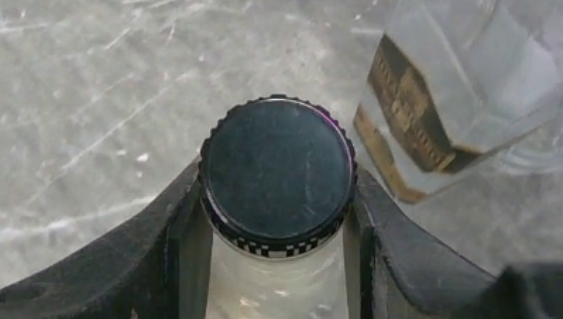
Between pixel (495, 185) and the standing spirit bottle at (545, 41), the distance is 214 millimetres.
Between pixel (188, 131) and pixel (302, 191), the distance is 275 millimetres.
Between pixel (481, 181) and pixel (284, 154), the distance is 286 millimetres.
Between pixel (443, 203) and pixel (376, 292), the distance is 285 millimetres.
